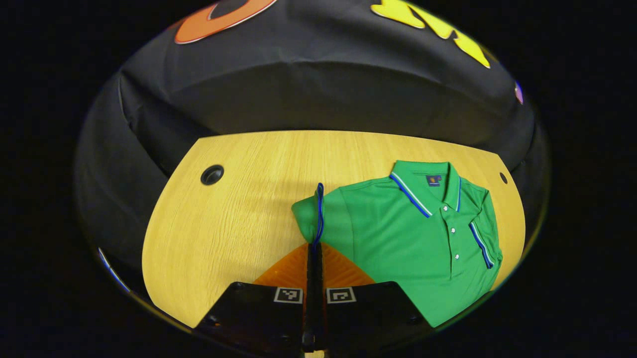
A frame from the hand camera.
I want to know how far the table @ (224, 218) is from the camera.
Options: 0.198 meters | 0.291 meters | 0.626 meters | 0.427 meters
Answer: 0.198 meters
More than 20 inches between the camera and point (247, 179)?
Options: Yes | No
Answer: No
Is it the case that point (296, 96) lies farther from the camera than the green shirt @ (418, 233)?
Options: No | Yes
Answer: Yes
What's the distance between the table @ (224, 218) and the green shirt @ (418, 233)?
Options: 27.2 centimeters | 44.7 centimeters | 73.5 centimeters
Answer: 27.2 centimeters
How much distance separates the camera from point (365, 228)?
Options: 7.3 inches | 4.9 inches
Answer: 7.3 inches
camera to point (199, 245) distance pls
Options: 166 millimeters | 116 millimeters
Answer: 166 millimeters
